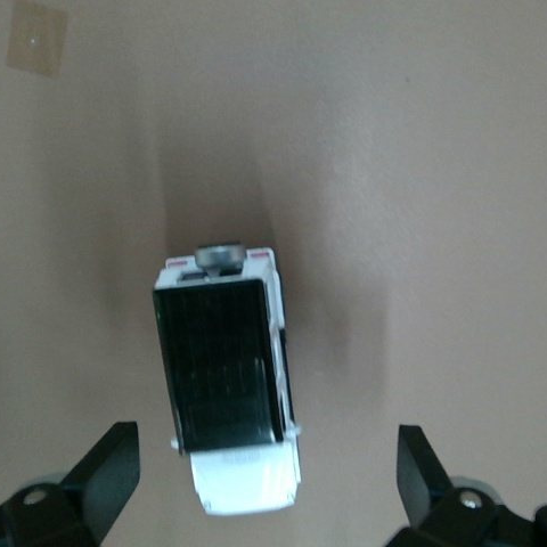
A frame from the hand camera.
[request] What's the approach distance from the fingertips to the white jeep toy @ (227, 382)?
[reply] About 15 millimetres
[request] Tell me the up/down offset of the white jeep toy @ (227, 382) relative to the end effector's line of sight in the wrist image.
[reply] Up 15 millimetres
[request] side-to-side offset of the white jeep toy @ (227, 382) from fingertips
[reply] Left 19 millimetres
